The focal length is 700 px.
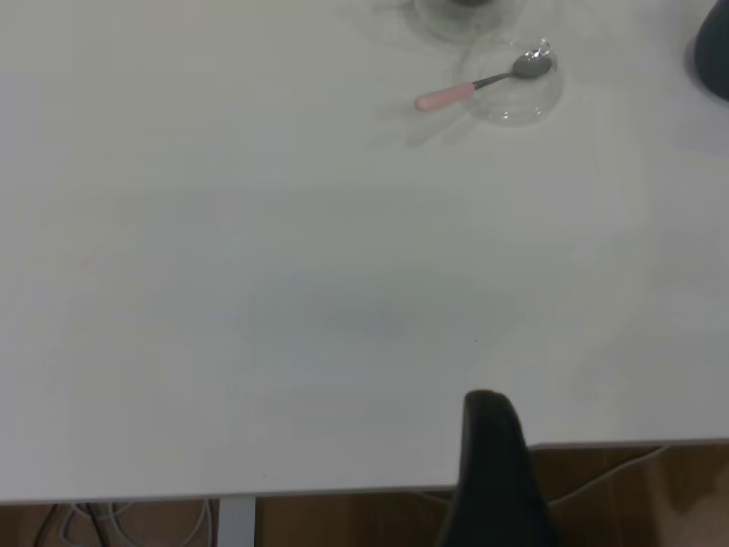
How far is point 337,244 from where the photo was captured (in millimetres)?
520

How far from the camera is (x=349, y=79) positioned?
0.59 meters

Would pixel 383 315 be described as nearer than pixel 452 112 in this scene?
Yes

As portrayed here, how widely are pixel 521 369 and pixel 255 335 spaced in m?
0.19

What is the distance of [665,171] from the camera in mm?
550

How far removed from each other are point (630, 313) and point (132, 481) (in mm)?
356

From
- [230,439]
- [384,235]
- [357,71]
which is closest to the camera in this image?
[230,439]

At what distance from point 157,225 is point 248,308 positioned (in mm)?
99

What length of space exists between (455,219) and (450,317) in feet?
0.27

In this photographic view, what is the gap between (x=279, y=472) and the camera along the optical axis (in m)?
0.45

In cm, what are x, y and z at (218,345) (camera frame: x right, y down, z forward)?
(-10.7, 4.5, 48.5)

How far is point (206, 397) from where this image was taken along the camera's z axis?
471 millimetres

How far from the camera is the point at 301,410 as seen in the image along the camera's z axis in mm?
468

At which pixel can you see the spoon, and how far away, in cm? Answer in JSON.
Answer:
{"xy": [474, 89], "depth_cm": 57.9}

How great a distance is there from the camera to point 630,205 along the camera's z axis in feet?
1.76

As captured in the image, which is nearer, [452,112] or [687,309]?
[687,309]

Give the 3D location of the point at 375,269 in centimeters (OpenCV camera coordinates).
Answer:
(0.2, -0.9, 51.2)

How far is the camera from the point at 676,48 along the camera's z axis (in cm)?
60.2
